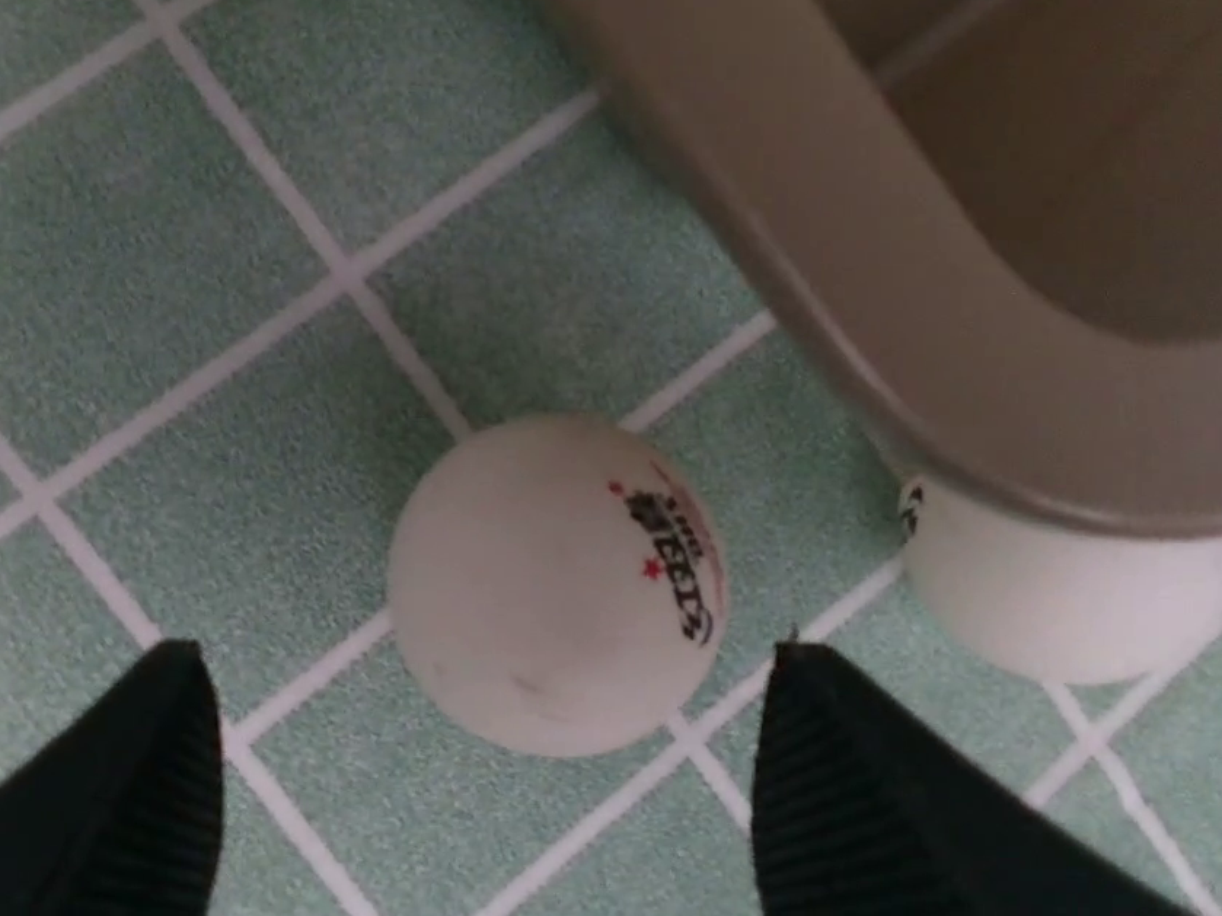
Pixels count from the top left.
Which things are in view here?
Two white balls, a brownish object with a rounded rim, a green tiled surface and two dark gripper fingers are in view.
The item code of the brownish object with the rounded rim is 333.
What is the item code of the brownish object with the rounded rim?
Its item code is 333.
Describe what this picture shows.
A gripper's two dark fingers are on either side of a printed white ball on a green tiled surface, with a second white ball partly hidden by a brownish object with a rounded rim.
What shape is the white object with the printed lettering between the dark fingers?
Round, like a sphere
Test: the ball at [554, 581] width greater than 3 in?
No
